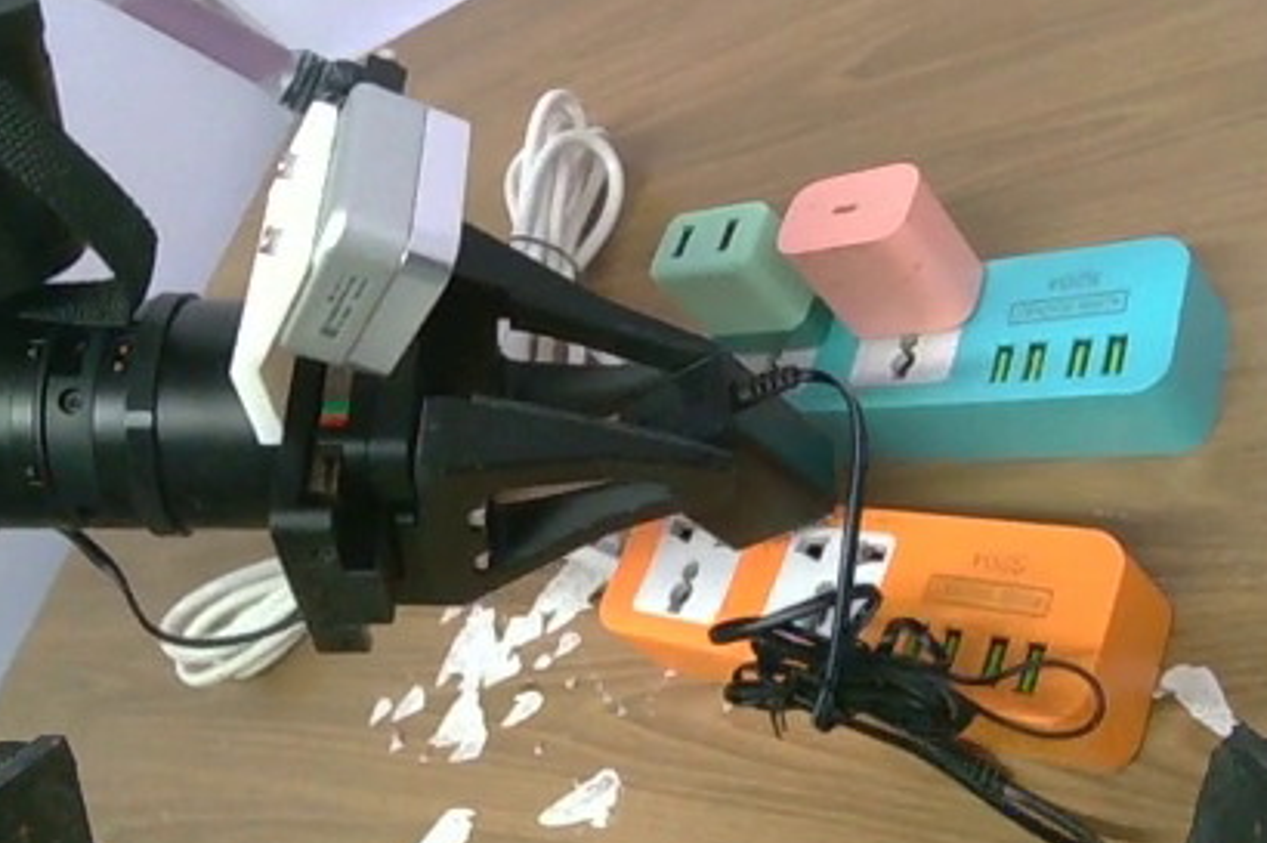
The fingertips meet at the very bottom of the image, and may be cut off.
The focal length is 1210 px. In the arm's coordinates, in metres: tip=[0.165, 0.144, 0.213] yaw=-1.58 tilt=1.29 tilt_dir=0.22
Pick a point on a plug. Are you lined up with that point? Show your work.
Plug: at (808, 443)
Going straight down, the gripper lands: below the picture
Gap right in the picture ≈ -0.054 m
Gap up in the picture ≈ 0.163 m
Picture right, in the arm's axes = (cos(yaw), sin(yaw)) = (cos(-1.58), sin(-1.58)) = (-0.009, -1.000)
Picture up, in the arm's axes = (-sin(yaw), cos(yaw)) = (1.000, -0.009)
Move = gap right × picture right + gap up × picture up = -0.054 × (-0.009, -1.000) + 0.163 × (1.000, -0.009) = (0.163, 0.053) m
Target = tip + move = (0.165, 0.144) + (0.163, 0.053) = (0.328, 0.197) m
Length of the move = √(0.163² + 0.053²) = 0.171 m
Lined up (within 0.02 m)? 0.171 ≥ 0.02, so no
